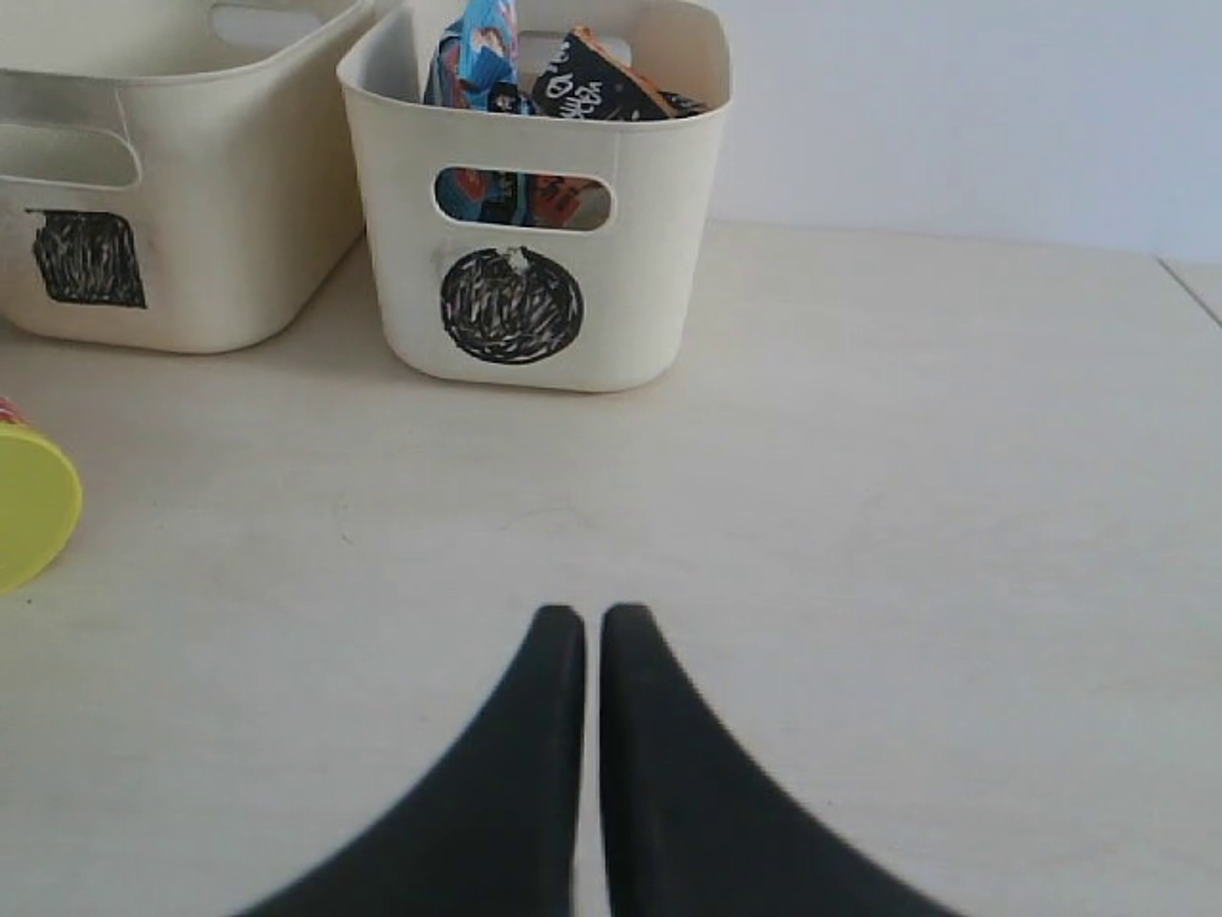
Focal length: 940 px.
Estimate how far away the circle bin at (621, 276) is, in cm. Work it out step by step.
Actual size ≈ 15.6 cm
Edges: (363, 195), (709, 195)
Size in the image = 709 − 363 = 346 px
Distance = focal length × actual size / size in the image = 940 × 15.6 / 346 = 42.4 cm
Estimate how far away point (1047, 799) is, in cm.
30.6
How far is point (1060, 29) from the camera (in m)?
0.570
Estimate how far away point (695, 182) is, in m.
0.414
